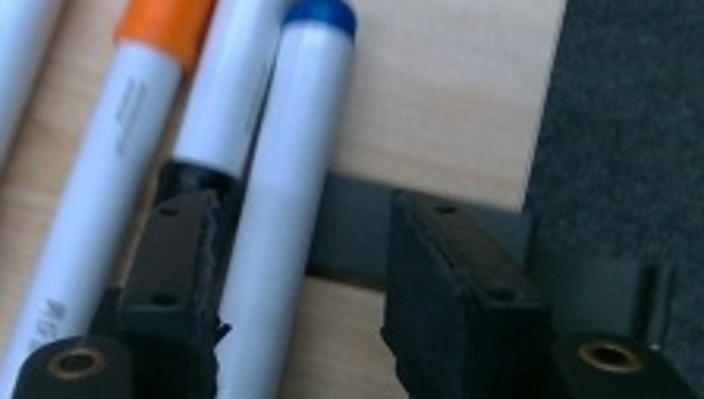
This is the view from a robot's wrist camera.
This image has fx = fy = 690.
The spot at pixel 548,205 and the blue marker at 293,136 differ in depth, and the closer of them is the blue marker at 293,136.
The distance separating the blue marker at 293,136 and the orange-capped marker at 127,117 is roughly 3.3 centimetres.
Measured from the camera, the farther of the spot at pixel 438,14 and the orange-capped marker at 127,117 is the spot at pixel 438,14.
The depth offset of the spot at pixel 375,199 relative to the spot at pixel 73,375 is 8.1 centimetres.
By my estimate, the spot at pixel 4,202 is 14.0 centimetres from the camera.
The camera is separated from the spot at pixel 127,102 by 13.0 centimetres.
The estimated depth of the spot at pixel 381,108 from the camera is 15.0 centimetres.
